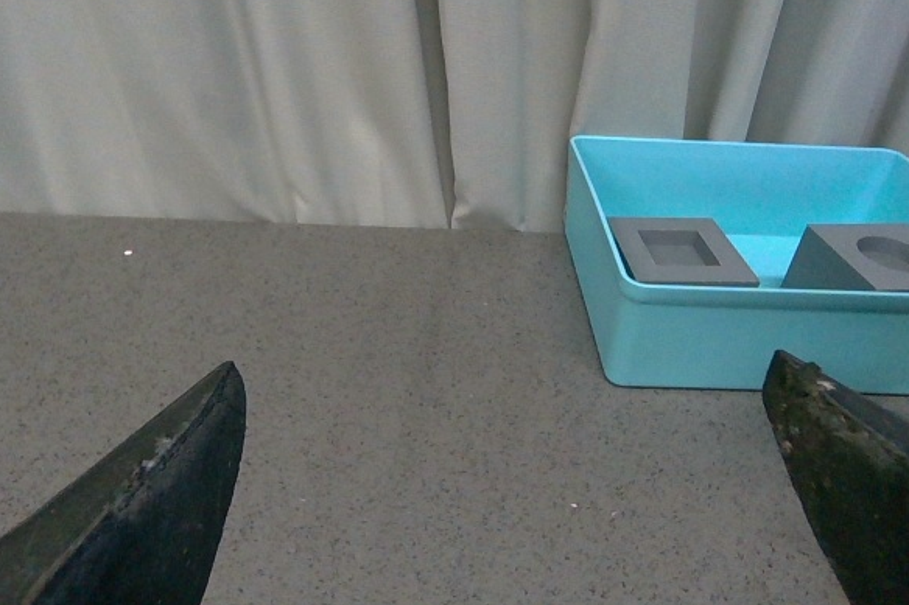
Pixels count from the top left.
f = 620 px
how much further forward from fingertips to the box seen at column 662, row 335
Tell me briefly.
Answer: Roughly 0.264 meters ahead of the tips.
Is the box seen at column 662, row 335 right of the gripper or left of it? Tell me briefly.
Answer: Right for the box seen at column 662, row 335.
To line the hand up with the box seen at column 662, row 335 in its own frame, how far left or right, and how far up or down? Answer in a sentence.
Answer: Move the gripper 0.144 meters right and 0.189 meters down.
